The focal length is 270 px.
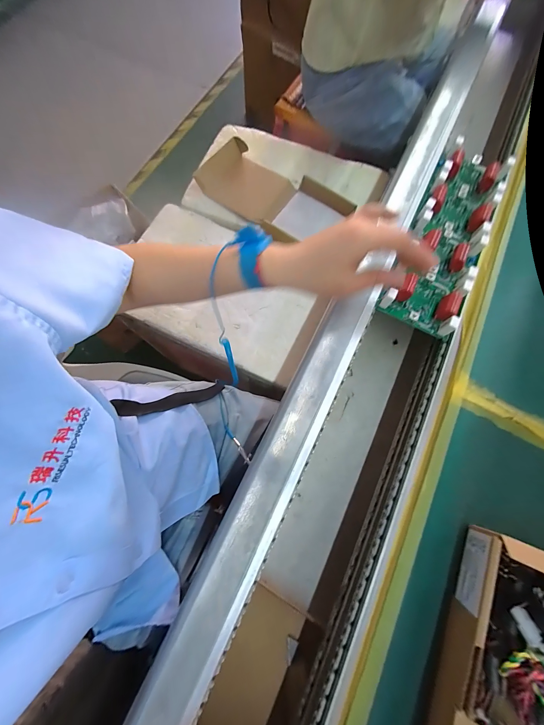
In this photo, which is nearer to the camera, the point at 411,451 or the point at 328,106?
the point at 411,451

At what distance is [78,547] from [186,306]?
0.443 meters

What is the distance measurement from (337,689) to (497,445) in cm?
26.7

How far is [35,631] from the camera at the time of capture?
0.186 m

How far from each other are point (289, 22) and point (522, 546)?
1713mm

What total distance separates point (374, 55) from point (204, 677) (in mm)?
1117

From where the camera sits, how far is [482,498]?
0.270 metres

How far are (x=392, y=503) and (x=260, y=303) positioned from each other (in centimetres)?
42.9

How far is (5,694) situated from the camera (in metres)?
0.169

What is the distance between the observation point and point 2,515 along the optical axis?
0.566 ft

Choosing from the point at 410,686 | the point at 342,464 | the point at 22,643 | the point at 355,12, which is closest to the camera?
the point at 22,643

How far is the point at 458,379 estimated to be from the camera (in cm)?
29.4

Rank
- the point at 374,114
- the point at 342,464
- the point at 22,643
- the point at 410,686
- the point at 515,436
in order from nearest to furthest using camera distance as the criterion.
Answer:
1. the point at 22,643
2. the point at 410,686
3. the point at 515,436
4. the point at 342,464
5. the point at 374,114

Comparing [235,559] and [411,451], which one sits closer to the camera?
[235,559]

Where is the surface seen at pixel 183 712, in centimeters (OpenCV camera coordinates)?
(-7.0, 27.6, 21.4)

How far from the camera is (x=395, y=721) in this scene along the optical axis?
0.225m

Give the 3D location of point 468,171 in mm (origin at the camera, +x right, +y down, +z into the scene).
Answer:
(294, -287, 408)

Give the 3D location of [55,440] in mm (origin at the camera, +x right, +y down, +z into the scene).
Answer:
(-148, 53, 186)

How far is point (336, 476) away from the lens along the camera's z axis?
37.1 centimetres

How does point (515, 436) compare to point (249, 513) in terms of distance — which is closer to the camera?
point (249, 513)

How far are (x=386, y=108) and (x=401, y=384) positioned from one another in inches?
29.39

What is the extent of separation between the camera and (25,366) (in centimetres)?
15.8

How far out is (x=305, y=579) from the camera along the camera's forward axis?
0.336 meters
